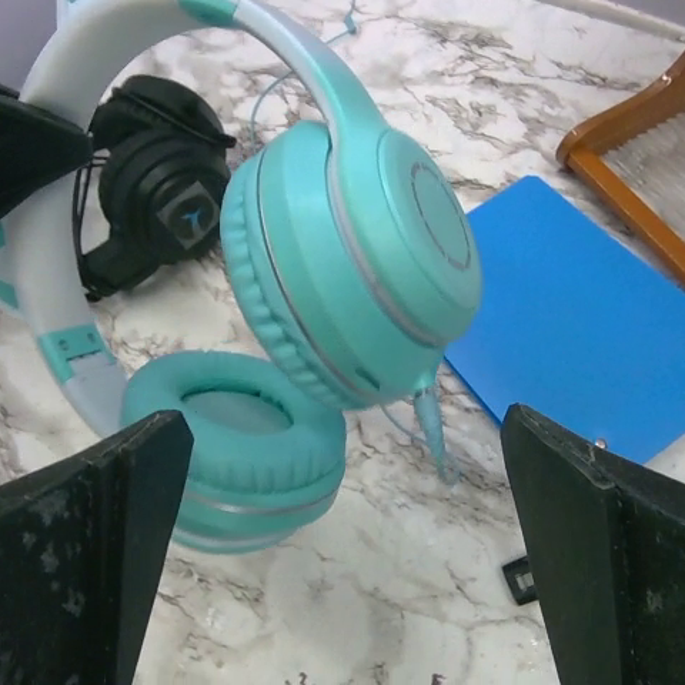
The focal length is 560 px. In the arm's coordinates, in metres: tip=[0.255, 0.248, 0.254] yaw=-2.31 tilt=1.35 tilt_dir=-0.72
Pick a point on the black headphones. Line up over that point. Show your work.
Black headphones: pixel (164, 174)
Going straight down, the gripper lands at: (398, 547)
Offset right in the picture ≈ -0.148 m
Offset up in the picture ≈ 0.240 m
Picture right, in the arm's axes = (cos(yaw), sin(yaw)) = (cos(-2.31), sin(-2.31)) = (-0.674, -0.739)
Picture up, in the arm's axes = (-sin(yaw), cos(yaw)) = (0.739, -0.674)
Move = offset right · picture right + offset up · picture up = -0.148 · (-0.674, -0.739) + 0.240 · (0.739, -0.674) = (0.277, -0.052) m
Target = tip + move = (0.255, 0.248) + (0.277, -0.052) = (0.532, 0.196) m
Length of the move = √(0.277² + (-0.052)²) = 0.282 m
Lined up before moving (within 0.02 m)? 0.282 ≥ 0.02, so no
